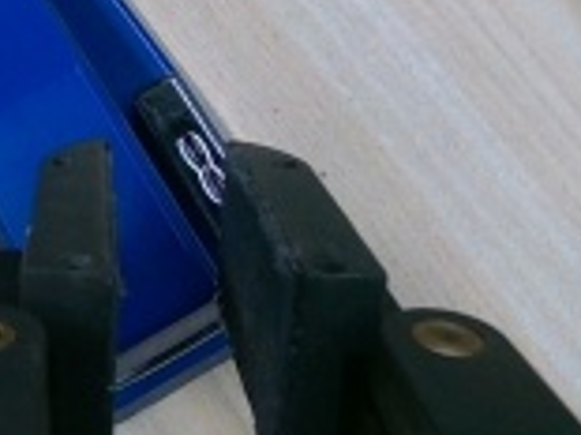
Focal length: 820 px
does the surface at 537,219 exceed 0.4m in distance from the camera nope
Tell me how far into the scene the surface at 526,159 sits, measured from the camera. roughly 0.174m
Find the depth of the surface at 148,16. roughly 0.174m
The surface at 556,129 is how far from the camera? roughly 0.176m
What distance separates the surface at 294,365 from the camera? roughly 0.078m
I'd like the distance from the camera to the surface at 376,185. roughly 0.170m
